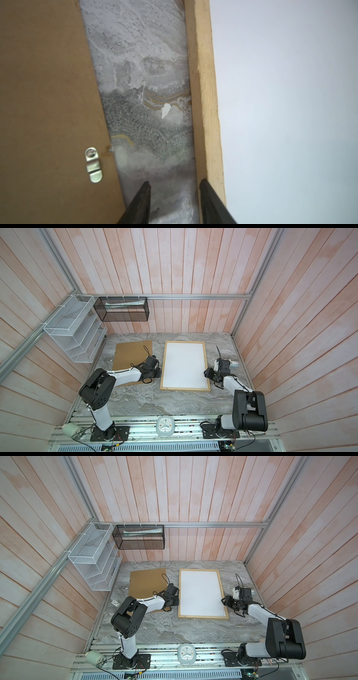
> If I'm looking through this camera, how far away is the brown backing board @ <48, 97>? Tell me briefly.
8.8 cm.
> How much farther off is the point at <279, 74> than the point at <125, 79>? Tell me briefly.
My estimate is 4.2 cm.
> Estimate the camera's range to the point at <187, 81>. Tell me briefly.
Its depth is about 11.6 cm.
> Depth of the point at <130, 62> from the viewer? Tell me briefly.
The camera is 10.5 cm from the point at <130, 62>.
